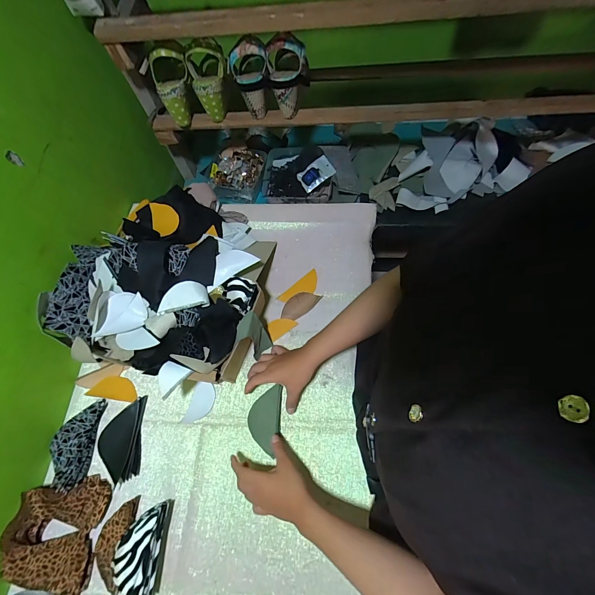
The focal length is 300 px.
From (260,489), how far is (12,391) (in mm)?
447

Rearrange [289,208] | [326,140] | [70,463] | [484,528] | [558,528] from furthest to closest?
[326,140] → [289,208] → [70,463] → [484,528] → [558,528]

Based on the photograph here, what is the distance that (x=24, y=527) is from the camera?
496 mm

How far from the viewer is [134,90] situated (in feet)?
2.338

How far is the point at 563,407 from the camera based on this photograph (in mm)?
169

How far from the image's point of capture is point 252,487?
18.59 inches

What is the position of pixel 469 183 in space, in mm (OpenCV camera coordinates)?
(457, -302, 805)

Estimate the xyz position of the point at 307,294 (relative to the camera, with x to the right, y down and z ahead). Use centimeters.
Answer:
(2.2, -0.7, 65.5)

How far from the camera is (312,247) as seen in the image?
0.705 m

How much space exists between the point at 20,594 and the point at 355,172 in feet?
3.668

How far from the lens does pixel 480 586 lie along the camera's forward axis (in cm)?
19.2

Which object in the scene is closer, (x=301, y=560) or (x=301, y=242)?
(x=301, y=560)

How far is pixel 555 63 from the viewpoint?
68.6 centimetres

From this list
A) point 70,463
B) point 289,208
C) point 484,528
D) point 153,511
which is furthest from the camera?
point 289,208

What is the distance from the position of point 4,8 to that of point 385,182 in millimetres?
825

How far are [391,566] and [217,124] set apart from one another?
860mm

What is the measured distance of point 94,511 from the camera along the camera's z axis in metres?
0.515

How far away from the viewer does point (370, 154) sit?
2.925 feet

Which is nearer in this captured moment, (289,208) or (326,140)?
(289,208)

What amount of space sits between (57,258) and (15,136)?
202mm

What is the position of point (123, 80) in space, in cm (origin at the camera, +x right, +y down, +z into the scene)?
(-39.1, -48.7, 68.2)

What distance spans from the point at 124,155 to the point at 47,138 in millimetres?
243

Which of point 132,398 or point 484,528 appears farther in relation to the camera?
point 132,398
